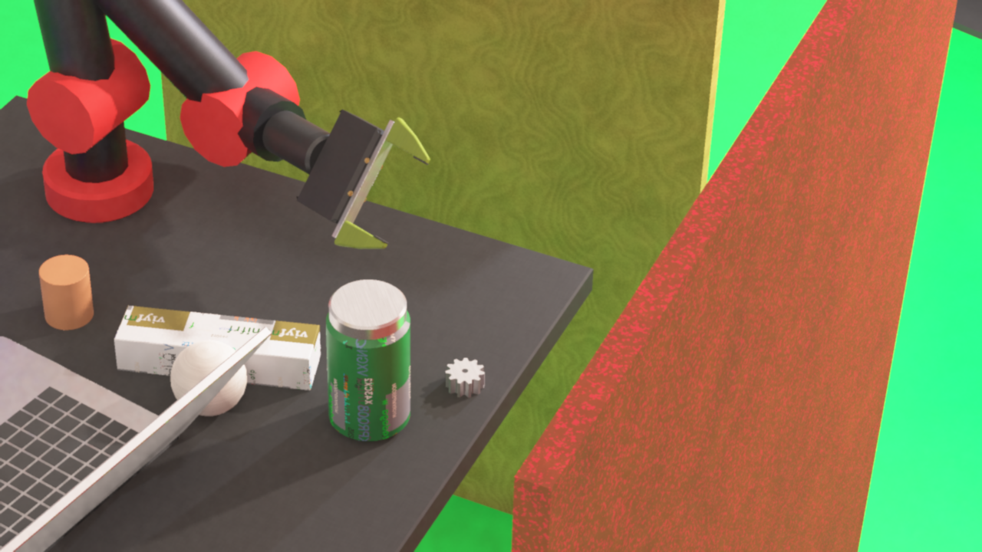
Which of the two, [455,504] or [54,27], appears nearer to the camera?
[54,27]

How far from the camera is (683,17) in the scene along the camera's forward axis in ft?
7.542

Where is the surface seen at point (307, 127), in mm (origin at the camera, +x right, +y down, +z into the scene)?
(-173, -140, 2105)

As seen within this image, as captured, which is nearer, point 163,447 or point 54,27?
point 163,447

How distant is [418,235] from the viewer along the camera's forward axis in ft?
7.182

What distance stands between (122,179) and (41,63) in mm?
1510

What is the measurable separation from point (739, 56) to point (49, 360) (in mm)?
1917

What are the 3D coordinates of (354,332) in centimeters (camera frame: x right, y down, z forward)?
(-11.5, 4.7, 187.8)

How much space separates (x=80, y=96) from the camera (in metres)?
2.100

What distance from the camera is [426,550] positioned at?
2802 mm

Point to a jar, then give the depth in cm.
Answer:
(368, 360), 189.2 cm

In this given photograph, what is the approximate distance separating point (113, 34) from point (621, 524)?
2601 millimetres

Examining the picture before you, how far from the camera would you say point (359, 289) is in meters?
1.913

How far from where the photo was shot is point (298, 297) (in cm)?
211.2

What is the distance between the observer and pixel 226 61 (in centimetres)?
215.0

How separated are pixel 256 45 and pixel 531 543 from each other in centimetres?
152.6

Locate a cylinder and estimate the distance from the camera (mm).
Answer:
(66, 292), 2039 mm

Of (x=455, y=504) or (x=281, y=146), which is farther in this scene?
(x=455, y=504)

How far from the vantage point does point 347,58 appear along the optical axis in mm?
2527
